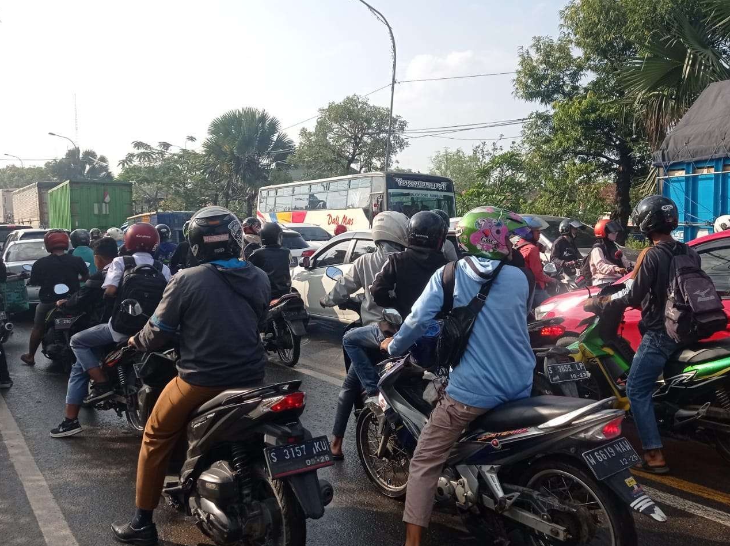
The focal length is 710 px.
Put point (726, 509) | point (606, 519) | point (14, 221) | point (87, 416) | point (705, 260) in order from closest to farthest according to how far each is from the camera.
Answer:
point (606, 519)
point (726, 509)
point (705, 260)
point (87, 416)
point (14, 221)

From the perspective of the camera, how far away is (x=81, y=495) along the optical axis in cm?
444

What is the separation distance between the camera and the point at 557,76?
77.2 feet

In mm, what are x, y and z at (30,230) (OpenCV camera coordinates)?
(-7331, -946, 16022)

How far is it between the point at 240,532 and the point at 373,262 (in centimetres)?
222

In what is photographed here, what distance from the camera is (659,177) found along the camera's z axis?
1242 cm

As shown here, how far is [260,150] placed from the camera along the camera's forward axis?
4049cm

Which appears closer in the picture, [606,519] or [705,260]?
[606,519]

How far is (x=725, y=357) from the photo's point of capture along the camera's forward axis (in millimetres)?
4295

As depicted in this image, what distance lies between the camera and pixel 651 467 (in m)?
4.52

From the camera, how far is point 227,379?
3495 millimetres

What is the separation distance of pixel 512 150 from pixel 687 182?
15.0 m

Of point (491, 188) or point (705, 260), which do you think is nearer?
point (705, 260)

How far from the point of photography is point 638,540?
3.65m

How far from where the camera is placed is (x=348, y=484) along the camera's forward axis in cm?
453

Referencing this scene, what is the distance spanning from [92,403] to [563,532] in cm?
399

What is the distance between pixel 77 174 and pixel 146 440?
79996 mm

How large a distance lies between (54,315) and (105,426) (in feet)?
6.40

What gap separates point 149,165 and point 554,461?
53505 mm

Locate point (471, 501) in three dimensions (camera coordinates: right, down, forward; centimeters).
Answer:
(50, 108, 332)

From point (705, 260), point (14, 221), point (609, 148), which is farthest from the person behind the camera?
point (14, 221)

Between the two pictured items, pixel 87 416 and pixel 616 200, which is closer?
pixel 87 416

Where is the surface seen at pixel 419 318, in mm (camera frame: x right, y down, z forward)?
(261, 216, 3344)
